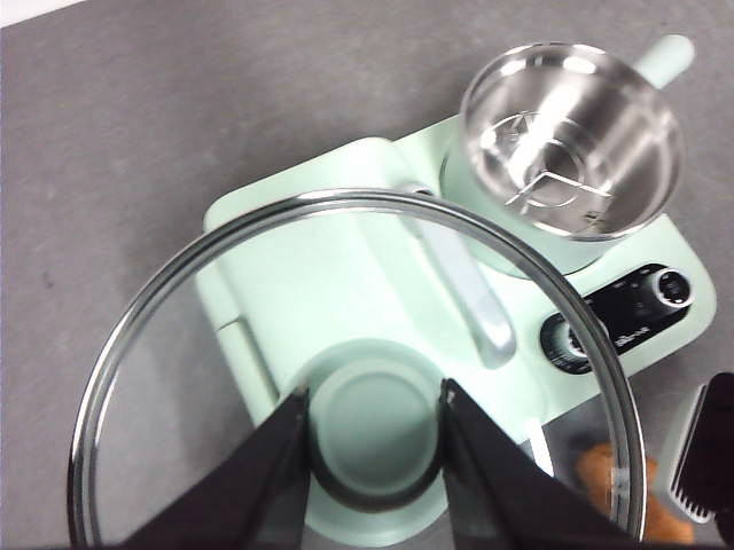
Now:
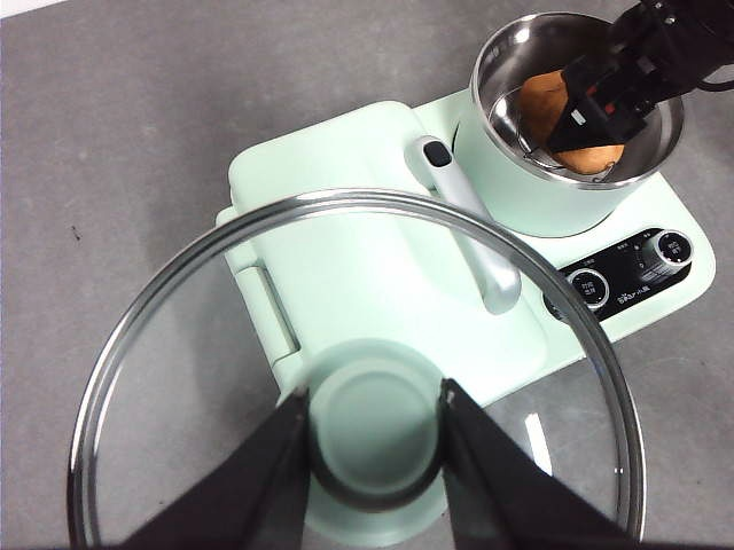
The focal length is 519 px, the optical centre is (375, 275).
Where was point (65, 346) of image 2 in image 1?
[41, 405]
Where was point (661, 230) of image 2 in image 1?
[660, 268]
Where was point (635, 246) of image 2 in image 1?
[634, 284]
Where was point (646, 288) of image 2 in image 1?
[645, 329]
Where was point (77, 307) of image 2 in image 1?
[51, 362]
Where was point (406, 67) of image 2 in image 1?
[390, 85]
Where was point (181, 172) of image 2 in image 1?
[156, 209]
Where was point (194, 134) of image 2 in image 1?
[168, 167]
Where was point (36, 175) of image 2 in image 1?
[1, 219]
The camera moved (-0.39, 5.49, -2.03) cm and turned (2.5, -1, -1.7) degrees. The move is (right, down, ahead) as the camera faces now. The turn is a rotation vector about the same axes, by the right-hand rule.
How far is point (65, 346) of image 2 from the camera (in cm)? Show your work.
Same point in image 1: (41, 405)
Lens distortion: small
Without the rotation = (41, 405) rotated by (-2.5, 1, 1.7) degrees = (46, 418)
Disparity in y = 418 - 346 = 72 px
Pixels from centre = 418 - 275 = 143 px
Depth = (focal length * move down - pixels from centre * move ahead) / disparity = (519 * 5.49 - 143 * (-2.03)) / 72 = (2849.31 - (-290.29)) / 72 = 3139.6 / 72 = 43.6 cm
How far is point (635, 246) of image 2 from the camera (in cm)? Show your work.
Same point in image 1: (634, 284)
Lens distortion: small
Without the rotation = (634, 284) rotated by (-2.5, 1, 1.7) degrees = (645, 315)
Disparity in y = 315 - 246 = 69 px
Pixels from centre = 315 - 275 = 40 px
Depth = (focal length * move down - pixels from centre * move ahead) / disparity = (519 * 5.49 - 40 * (-2.03)) / 69 = (2849.31 - (-81.2)) / 69 = 2930.51 / 69 = 42.5 cm
